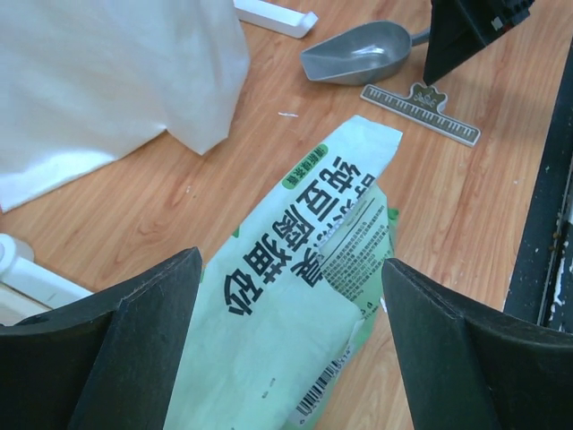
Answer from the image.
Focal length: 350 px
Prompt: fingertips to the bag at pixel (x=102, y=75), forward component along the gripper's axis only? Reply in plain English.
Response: Roughly 0.245 meters ahead of the tips.

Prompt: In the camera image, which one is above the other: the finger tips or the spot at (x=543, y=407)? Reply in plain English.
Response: In the camera image, the finger tips are above the spot at (x=543, y=407).

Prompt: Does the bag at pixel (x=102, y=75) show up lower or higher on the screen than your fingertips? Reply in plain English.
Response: The bag at pixel (x=102, y=75) is higher in the photo.

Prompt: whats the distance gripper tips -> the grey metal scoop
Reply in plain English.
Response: Distance is 0.411 meters.

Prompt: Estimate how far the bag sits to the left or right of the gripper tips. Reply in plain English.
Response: 0.194 meters to the left to line up with the bag.

